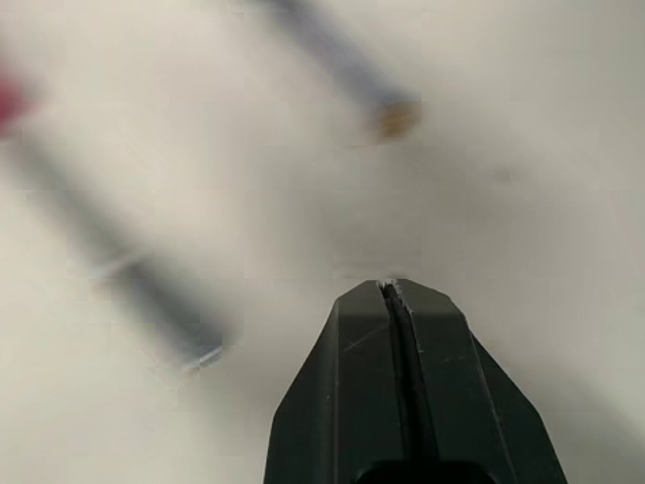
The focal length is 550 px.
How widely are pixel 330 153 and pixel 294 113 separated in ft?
0.053

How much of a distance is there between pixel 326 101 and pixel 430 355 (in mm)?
110

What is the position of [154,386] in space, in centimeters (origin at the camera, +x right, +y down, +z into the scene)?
(-4.0, 3.4, 13.0)

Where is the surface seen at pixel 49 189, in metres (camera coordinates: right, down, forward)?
(-0.073, -0.014, 0.147)

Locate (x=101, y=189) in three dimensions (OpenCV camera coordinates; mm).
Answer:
(-59, -14, 148)

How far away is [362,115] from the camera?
0.530 feet

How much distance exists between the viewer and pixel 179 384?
130mm

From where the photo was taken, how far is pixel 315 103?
162 mm

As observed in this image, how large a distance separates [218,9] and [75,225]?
7.9 centimetres

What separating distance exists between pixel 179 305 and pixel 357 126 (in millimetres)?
71

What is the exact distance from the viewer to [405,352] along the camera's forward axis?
7.1 centimetres

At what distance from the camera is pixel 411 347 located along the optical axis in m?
0.071

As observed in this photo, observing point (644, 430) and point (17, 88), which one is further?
point (17, 88)

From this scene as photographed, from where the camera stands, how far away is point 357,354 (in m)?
0.069

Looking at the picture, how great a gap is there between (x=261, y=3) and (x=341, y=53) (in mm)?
30

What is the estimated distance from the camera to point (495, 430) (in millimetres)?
60

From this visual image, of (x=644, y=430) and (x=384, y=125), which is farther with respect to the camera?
(x=384, y=125)

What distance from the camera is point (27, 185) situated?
14.7 centimetres

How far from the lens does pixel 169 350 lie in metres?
0.133

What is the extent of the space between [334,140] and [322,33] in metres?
0.036
